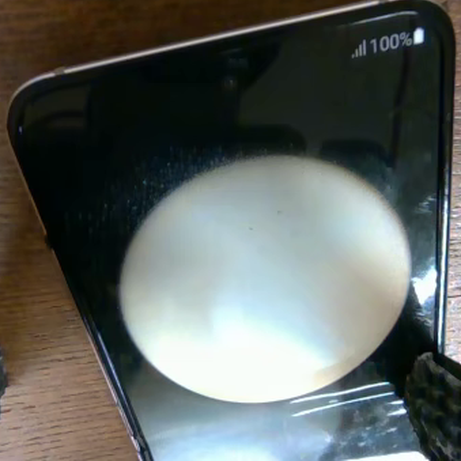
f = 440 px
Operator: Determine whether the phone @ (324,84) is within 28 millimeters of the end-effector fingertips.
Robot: no
